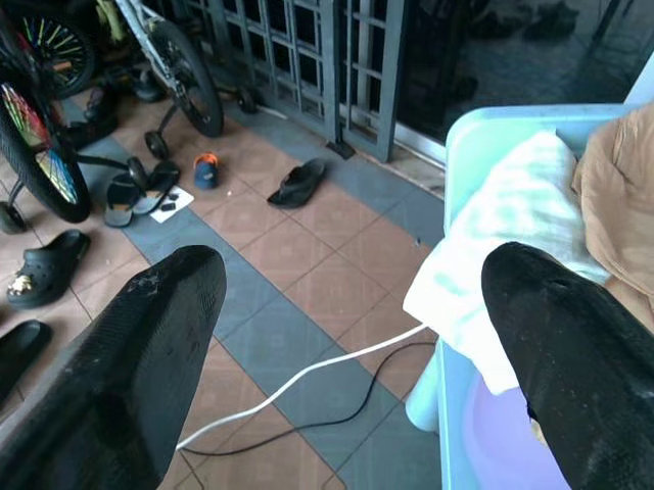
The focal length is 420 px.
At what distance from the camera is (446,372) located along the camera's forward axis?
0.534m

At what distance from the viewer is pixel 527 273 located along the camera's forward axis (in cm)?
8.2

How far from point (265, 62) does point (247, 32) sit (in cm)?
10.5

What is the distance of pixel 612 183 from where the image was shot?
31.1cm

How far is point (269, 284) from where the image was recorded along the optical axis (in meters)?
1.008

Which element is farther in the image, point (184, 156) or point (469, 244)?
point (184, 156)

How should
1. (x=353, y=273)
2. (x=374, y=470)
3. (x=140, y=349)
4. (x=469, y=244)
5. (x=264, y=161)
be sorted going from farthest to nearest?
(x=264, y=161), (x=353, y=273), (x=374, y=470), (x=469, y=244), (x=140, y=349)

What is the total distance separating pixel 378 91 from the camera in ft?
3.790

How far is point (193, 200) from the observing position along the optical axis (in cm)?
117.9

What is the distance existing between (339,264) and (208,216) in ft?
1.295

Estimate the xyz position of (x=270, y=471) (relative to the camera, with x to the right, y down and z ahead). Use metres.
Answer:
(-0.113, 0.430, 0.778)

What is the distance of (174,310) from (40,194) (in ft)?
3.570

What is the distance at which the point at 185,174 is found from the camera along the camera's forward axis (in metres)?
1.248

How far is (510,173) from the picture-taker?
338 mm

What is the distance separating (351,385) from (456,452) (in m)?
0.410

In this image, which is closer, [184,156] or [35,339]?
[35,339]

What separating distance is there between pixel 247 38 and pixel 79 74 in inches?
25.52

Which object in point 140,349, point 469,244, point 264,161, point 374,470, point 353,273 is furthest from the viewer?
point 264,161

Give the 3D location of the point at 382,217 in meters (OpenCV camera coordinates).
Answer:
(0.143, -0.073, 1.124)

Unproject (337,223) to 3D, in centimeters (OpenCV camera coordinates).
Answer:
(2.1, -5.8, 111.7)

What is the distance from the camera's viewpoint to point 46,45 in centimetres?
136.6

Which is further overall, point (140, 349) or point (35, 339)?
point (35, 339)

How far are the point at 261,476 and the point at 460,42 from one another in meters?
1.080
